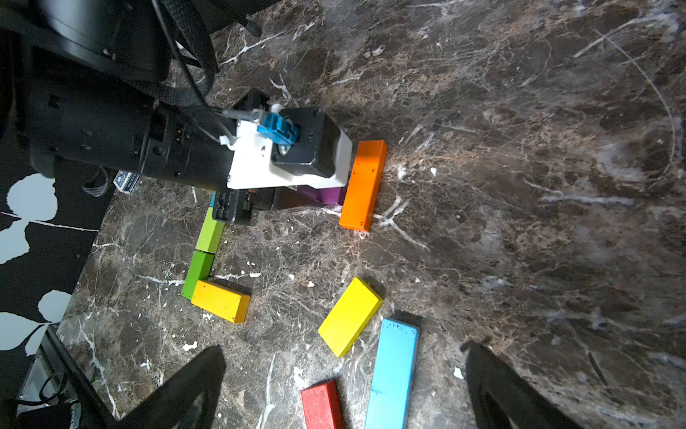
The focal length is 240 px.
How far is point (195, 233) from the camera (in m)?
0.384
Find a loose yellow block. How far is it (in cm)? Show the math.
Position in the image: (348, 317)
Edge pixels: (328, 346), (370, 287)
Span in the image = √((370 − 328)² + (346 − 287)²) = 72 px
Physical span ≈ 6.3 cm
Distance from the camera = focal length × physical span / span in the image = 240 × 6.3 / 72 = 21.0 cm
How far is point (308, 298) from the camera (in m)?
0.256
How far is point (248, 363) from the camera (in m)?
0.270
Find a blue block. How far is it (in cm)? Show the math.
Position in the image: (393, 371)
Edge pixels: (373, 373), (412, 379)
Span in the image = √((412 − 373)² + (379 − 373)²) = 39 px
Physical span ≈ 3.0 cm
Distance from the camera = focal length × physical span / span in the image = 240 × 3.0 / 39 = 18.5 cm
